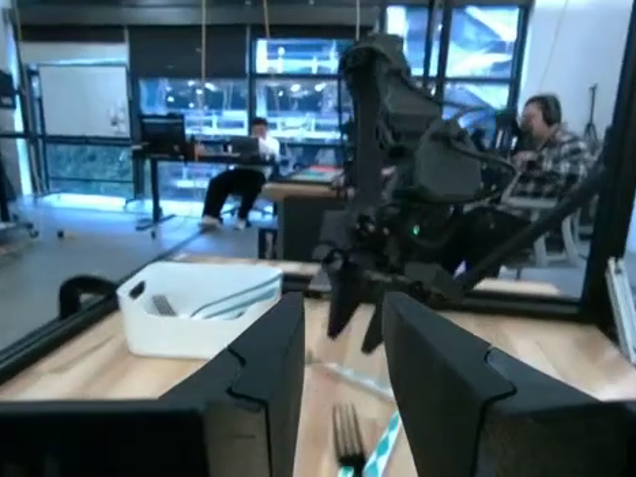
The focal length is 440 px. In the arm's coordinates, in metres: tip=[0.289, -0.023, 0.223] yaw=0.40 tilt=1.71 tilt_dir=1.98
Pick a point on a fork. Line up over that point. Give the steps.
Fork: pixel (346, 427)
Where the gripper would land: below the image
Offset right in the image ≈ 0.041 m
Offset up in the image ≈ 0.272 m
Image right, in the arm's axes = (cos(yaw), sin(yaw)) = (cos(0.40), sin(0.40)) = (0.921, 0.389)
Image up, in the arm's axes = (-sin(yaw), cos(yaw)) = (-0.389, 0.921)
Move = offset right * image right + offset up * image up = 0.041 * (0.921, 0.389) + 0.272 * (-0.389, 0.921) = (-0.068, 0.266) m
Goal = tip + move = (0.289, -0.023) + (-0.068, 0.266) = (0.221, 0.243) m
Distance to move = sqrt((-0.068)^2 + 0.266^2) = 0.275 m
Lined up already (within 0.02 m)? 0.275 >= 0.02, so no
